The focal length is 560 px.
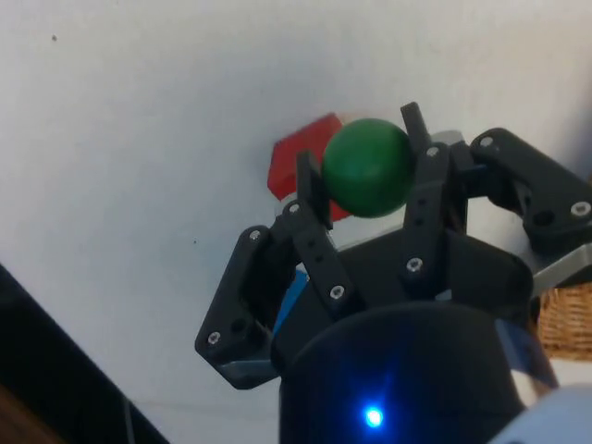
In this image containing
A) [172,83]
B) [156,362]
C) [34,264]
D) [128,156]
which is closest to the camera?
[172,83]

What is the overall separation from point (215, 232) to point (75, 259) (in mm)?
133

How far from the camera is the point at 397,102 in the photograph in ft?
1.198

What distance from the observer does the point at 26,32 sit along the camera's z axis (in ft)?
1.147

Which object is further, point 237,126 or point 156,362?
point 156,362

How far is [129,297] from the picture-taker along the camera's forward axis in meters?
0.522

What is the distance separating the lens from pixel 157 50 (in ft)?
1.154

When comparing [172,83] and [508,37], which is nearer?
[508,37]

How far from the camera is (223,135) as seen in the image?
392mm

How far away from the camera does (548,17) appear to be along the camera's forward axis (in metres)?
0.322

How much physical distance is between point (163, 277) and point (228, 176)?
13.4 centimetres

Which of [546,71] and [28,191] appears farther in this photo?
[28,191]

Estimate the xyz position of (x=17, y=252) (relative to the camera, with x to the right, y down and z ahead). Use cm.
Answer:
(-24.2, 1.8, 49.0)

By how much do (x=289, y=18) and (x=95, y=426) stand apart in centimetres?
71.6

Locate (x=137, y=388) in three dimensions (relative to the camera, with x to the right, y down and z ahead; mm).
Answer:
(-179, 176, 632)

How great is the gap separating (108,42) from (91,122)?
6.4 cm

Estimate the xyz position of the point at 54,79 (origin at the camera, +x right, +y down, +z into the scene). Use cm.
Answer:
(-15.9, -10.0, 37.1)

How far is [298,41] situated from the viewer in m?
0.341

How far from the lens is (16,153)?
41.5 centimetres

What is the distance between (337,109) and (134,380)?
0.404m

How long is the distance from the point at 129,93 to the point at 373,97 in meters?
0.161

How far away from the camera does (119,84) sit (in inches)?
14.58

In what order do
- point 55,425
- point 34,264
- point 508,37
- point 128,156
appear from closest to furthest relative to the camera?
point 508,37 → point 128,156 → point 34,264 → point 55,425
